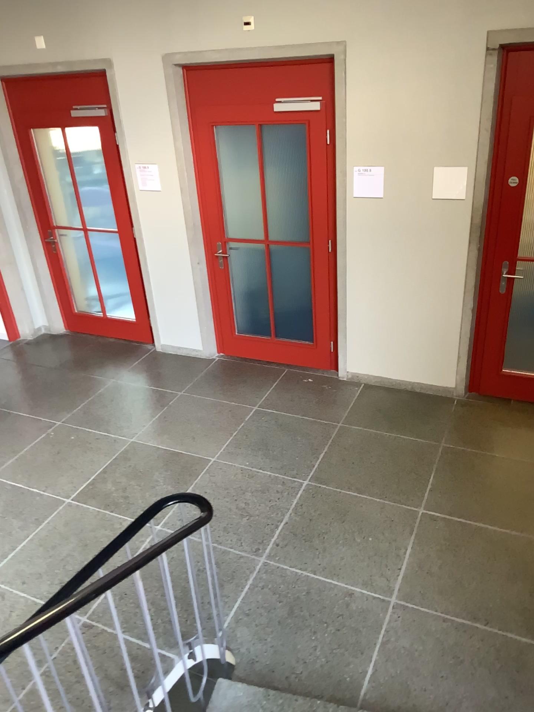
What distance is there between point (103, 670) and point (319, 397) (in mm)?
2666

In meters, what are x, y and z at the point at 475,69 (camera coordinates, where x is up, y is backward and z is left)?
(1.69, -3.51, -1.23)

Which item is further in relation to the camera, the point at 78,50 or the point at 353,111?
the point at 78,50

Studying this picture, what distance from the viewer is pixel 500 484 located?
11.9 feet

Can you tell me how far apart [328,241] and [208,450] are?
1779 millimetres

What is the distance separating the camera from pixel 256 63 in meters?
4.09

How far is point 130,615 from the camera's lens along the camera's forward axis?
2662 mm

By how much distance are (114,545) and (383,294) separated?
295 centimetres

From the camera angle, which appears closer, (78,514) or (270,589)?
(270,589)

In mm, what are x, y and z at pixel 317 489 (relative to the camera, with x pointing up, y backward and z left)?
(-857, -3732, -310)

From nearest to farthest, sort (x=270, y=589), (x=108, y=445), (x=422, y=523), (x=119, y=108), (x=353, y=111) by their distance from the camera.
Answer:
(x=270, y=589) → (x=422, y=523) → (x=353, y=111) → (x=108, y=445) → (x=119, y=108)

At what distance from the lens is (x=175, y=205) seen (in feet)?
15.8

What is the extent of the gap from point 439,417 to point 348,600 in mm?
1782

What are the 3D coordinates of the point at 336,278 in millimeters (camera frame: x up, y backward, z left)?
(580, -4520, -524)

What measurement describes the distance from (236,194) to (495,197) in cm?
195

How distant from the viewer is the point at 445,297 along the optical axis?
4.25m

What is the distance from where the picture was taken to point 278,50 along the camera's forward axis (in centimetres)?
392

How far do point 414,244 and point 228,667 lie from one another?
292cm

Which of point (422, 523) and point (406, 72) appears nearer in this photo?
point (422, 523)

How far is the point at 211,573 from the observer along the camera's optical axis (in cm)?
238

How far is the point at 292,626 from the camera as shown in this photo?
2.87 metres

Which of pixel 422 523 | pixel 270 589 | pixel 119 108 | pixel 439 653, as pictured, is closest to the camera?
pixel 439 653

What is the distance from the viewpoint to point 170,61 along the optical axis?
4.25 metres
